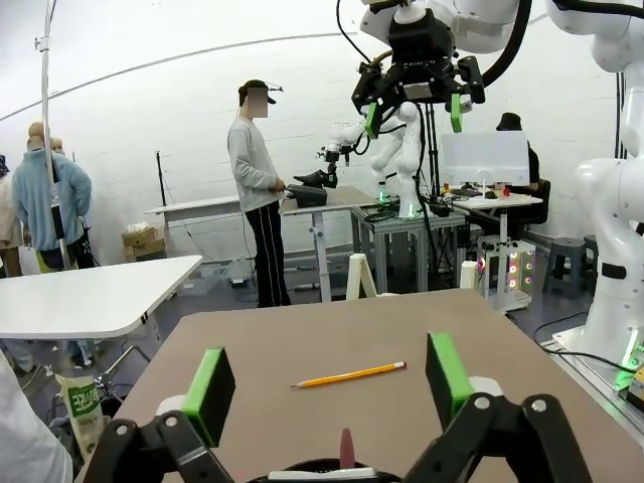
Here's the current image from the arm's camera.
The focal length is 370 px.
the point at (72, 232) range from camera = 211.2 centimetres.
depth to the point at (591, 456) = 25.3 centimetres.
range the point at (88, 412) to the point at (416, 382) = 145.5 centimetres.
the point at (416, 382) observed depth = 44.0 centimetres.
sensor-to-point at (88, 412) distance = 121.5 centimetres.
